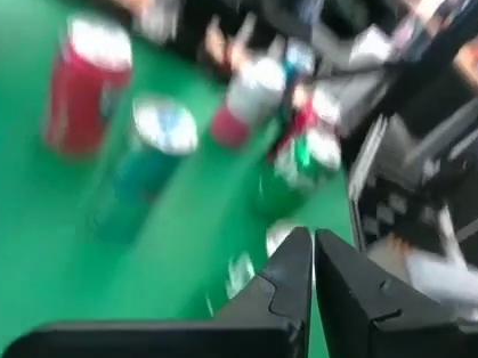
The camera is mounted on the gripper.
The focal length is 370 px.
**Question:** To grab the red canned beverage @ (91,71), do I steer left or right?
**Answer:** left

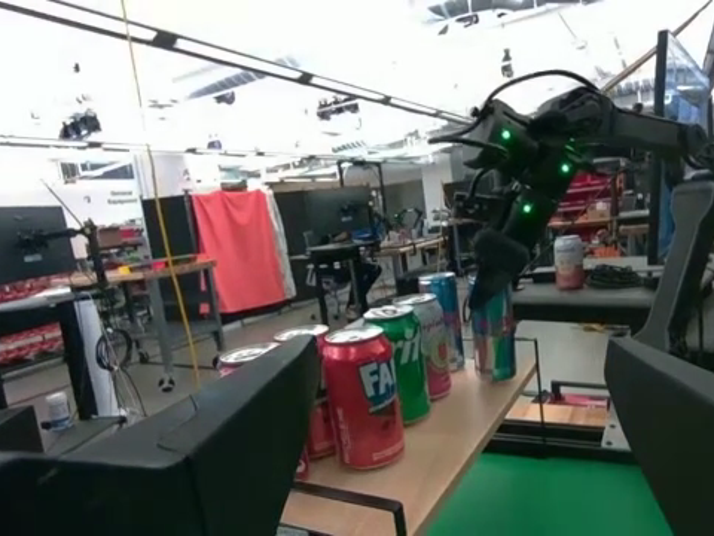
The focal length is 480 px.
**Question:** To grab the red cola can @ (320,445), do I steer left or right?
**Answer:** left

